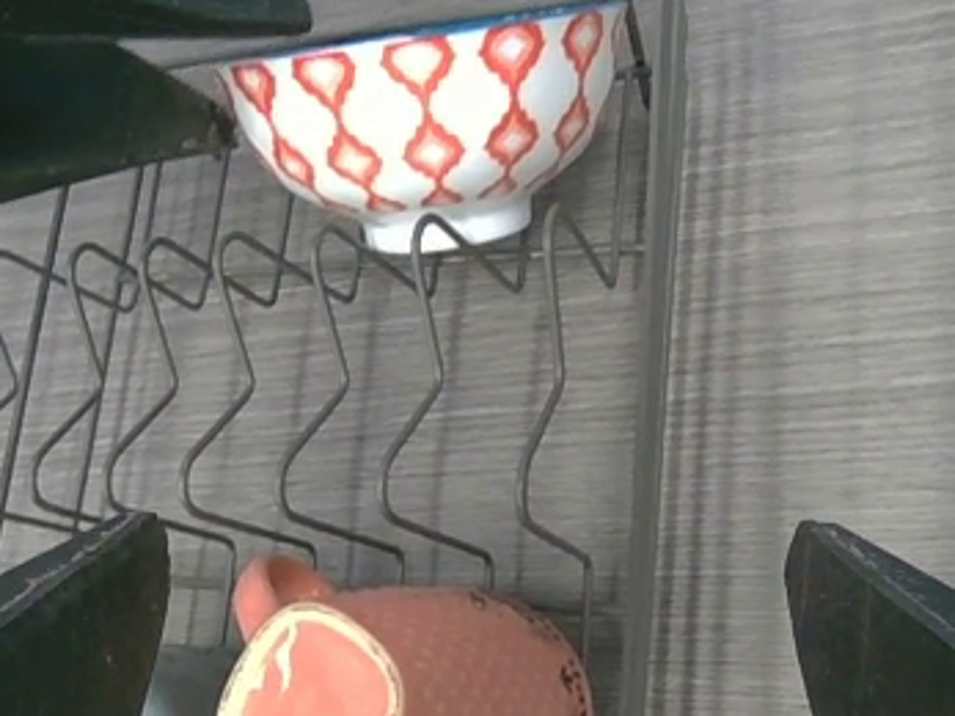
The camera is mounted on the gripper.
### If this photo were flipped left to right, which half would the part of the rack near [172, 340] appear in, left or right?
right

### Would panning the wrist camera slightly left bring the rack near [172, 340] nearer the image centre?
yes

